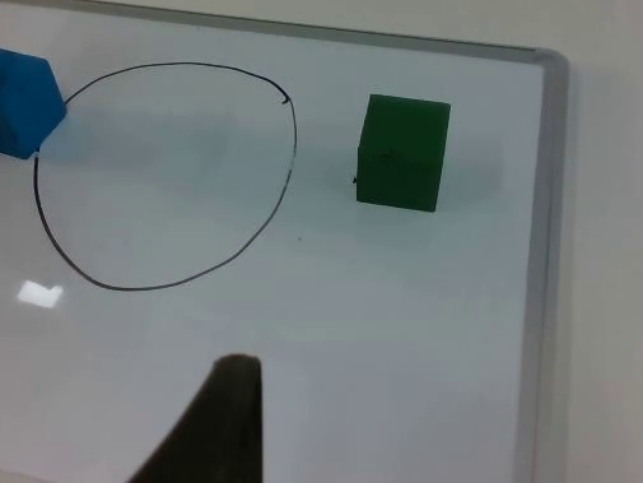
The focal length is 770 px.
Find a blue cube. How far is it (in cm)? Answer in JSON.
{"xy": [5, 101], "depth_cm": 48.9}
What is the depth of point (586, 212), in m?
0.472
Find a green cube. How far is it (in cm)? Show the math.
Pixel: (401, 151)
Edge pixels: (393, 205), (408, 99)
Apparent span = sqrt((408 - 393)^2 + (205 - 99)^2) = 107 px
Physical span: about 6.5 cm
Distance from the camera = focal length * physical span / apparent span = 770 * 6.5 / 107 = 46.8 cm
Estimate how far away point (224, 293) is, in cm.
44.6
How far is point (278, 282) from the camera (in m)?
0.449
